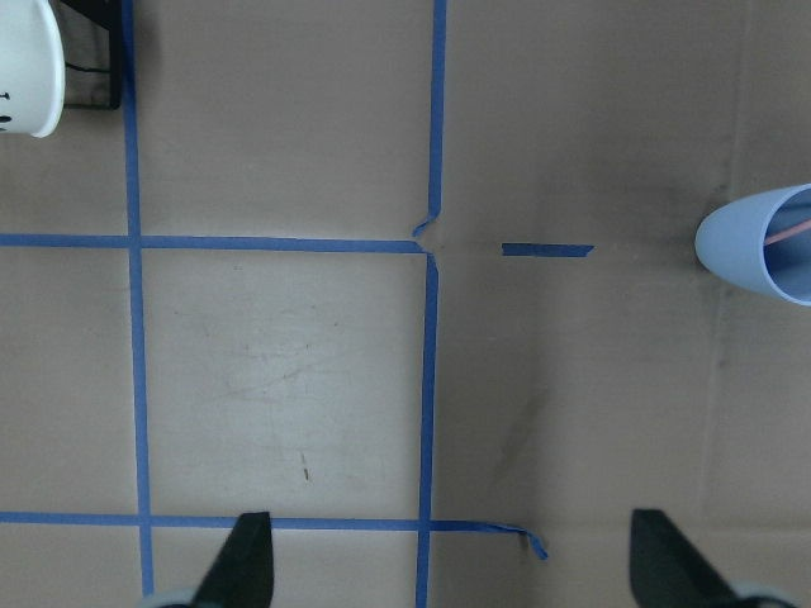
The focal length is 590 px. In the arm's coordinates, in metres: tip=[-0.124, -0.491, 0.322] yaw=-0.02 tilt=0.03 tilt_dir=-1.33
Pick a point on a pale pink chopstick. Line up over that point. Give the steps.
Pale pink chopstick: at (781, 234)
Where the gripper would land: (421, 324)
Gap right in the image ~ 0.259 m
Gap up in the image ~ 0.073 m
Image right, in the arm's axes = (cos(yaw), sin(yaw)) = (cos(-0.02), sin(-0.02)) = (1.000, -0.020)
Image up, in the arm's axes = (-sin(yaw), cos(yaw)) = (0.020, 1.000)
Move = gap right * image right + gap up * image up = 0.259 * (1.000, -0.020) + 0.073 * (0.020, 1.000) = (0.260, 0.068) m
Target = tip + move = (-0.124, -0.491) + (0.260, 0.068) = (0.136, -0.423) m
Length of the move = sqrt(0.260**2 + 0.068**2) = 0.269 m
Lined up to begin with (within 0.02 m)? 0.269 >= 0.02, so no
